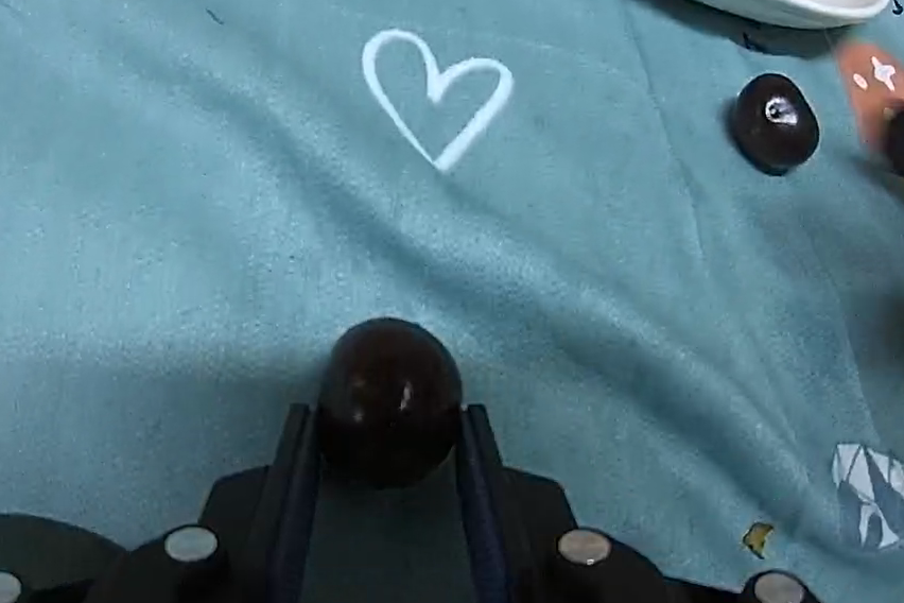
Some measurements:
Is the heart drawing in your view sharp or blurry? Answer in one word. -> Sharp
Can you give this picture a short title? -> Gripper holding a dark round object
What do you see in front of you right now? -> My black gripper is closed around a dark, shiny round object above a teal cloth printed with a white heart, with more dark round objects and part of a white dish off to the right.
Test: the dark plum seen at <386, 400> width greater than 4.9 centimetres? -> no
